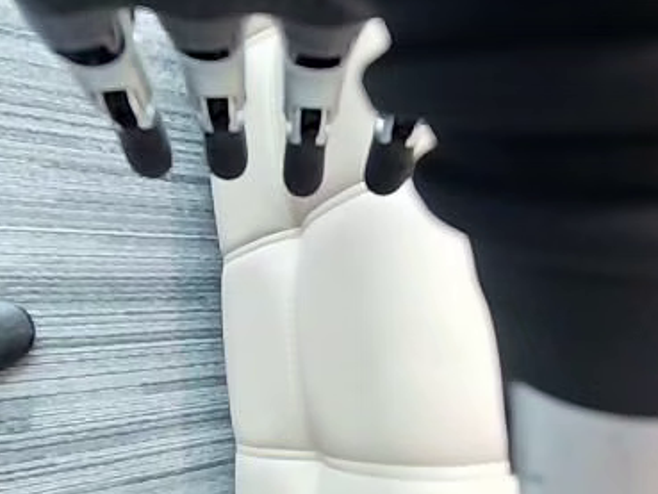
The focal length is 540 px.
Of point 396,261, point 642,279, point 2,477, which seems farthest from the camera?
point 2,477

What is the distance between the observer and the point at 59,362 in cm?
50.9

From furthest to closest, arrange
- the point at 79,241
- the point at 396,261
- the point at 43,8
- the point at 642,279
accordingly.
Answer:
the point at 79,241 → the point at 396,261 → the point at 43,8 → the point at 642,279

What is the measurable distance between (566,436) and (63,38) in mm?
104

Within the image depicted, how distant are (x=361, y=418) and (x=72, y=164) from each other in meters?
0.40

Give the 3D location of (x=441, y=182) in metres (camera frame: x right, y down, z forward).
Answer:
(0.013, -0.007, 0.064)

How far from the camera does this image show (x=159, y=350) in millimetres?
568

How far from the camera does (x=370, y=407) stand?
13.50 inches

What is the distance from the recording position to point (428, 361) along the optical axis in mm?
320

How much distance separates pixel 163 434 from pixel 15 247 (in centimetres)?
24.0

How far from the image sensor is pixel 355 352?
35.6cm

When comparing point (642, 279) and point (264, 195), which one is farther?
point (264, 195)

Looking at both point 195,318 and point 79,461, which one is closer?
point 79,461

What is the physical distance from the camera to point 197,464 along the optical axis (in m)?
0.57

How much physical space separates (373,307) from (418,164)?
0.28 meters

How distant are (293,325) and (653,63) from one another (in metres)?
0.39

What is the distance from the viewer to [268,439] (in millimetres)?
454

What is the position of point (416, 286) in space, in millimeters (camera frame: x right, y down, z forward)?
(52, 24, 327)

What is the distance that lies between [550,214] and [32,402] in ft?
1.81

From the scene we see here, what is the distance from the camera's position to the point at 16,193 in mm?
516

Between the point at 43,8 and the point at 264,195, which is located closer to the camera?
the point at 43,8

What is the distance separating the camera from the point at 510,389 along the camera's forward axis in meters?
0.07

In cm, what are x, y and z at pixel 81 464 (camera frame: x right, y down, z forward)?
(-24.2, 21.2, 50.3)
